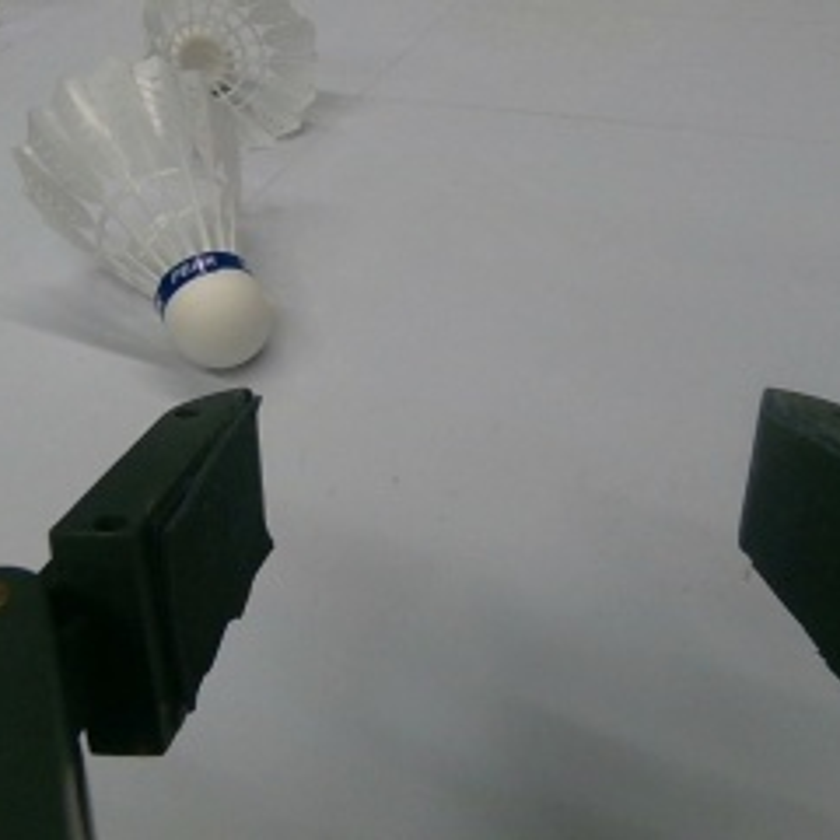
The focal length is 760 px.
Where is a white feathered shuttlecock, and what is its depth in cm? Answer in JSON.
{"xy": [127, 155], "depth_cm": 19.2}
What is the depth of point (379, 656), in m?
0.14
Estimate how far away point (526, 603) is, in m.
0.14
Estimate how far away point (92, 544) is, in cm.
6.6
